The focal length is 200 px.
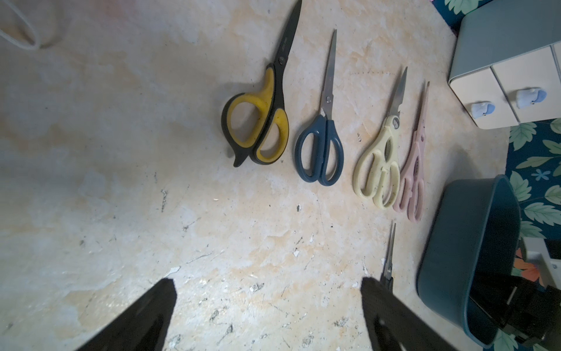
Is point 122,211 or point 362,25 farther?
point 362,25

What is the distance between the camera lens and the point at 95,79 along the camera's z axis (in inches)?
5.28

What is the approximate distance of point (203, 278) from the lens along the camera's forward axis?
170 millimetres

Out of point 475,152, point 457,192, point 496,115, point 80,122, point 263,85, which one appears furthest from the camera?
point 475,152

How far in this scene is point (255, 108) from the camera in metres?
0.188

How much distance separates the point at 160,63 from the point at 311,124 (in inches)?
5.78

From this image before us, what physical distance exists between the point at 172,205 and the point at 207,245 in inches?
1.72

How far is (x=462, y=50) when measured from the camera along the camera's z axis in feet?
1.148

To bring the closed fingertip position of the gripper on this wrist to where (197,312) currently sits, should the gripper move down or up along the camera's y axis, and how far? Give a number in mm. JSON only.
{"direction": "down", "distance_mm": 59}

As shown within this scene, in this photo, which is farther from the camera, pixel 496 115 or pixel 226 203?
pixel 496 115

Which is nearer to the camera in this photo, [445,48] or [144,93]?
[144,93]

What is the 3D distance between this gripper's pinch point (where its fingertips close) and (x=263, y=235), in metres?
0.101

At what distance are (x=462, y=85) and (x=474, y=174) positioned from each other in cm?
19.4

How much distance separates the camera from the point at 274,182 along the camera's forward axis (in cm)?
19.9

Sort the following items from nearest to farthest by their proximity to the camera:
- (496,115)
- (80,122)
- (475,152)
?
(80,122), (496,115), (475,152)

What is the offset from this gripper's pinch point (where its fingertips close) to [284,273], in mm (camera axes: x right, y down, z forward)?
(14, 45, 112)

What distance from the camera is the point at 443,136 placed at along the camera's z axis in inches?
14.09

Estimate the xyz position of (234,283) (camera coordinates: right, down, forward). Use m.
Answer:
(-0.035, 0.093, 0.183)

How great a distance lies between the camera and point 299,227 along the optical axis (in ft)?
0.705

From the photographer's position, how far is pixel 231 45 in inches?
6.93

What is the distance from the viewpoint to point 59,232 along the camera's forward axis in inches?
5.03

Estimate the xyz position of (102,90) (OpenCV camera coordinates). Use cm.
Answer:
(-11.8, -5.7, 13.6)

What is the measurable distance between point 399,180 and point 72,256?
0.363 m

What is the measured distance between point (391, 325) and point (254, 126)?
6.37 inches

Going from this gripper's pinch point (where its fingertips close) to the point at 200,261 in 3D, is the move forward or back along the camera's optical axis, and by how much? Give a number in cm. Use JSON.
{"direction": "forward", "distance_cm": 7.3}

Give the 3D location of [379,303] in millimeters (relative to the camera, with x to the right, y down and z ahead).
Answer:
(45, 50, 82)

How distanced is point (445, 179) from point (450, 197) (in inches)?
1.55
